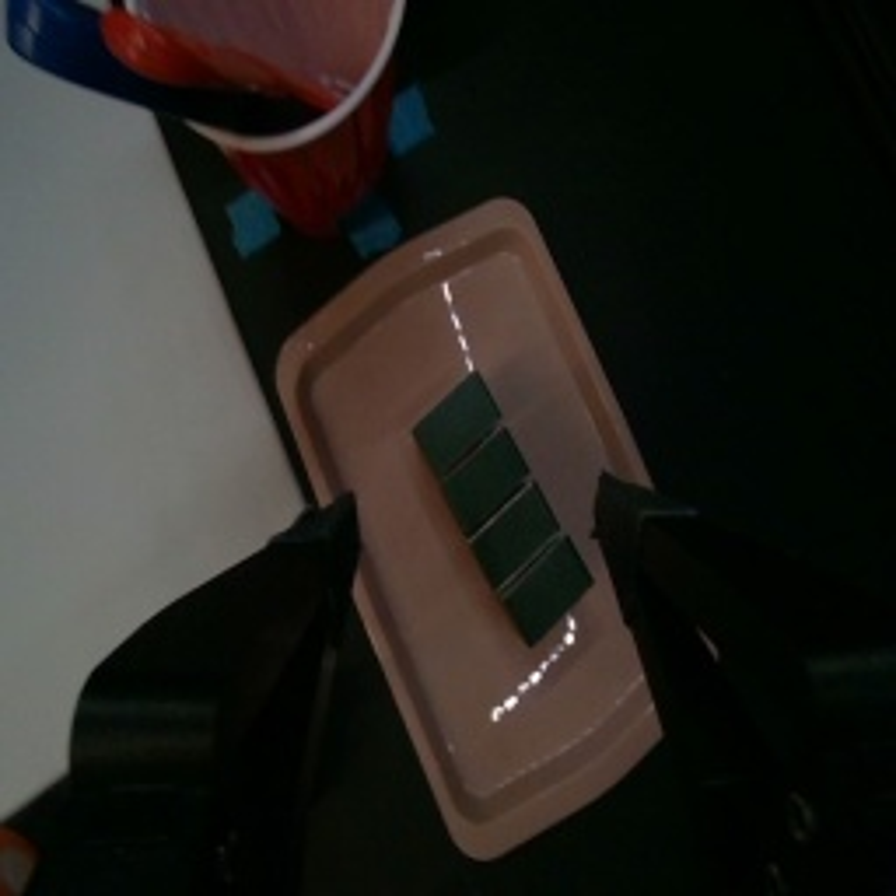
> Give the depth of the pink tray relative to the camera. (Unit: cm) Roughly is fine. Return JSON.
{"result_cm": 27}
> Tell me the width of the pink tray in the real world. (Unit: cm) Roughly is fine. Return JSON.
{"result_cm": 15}
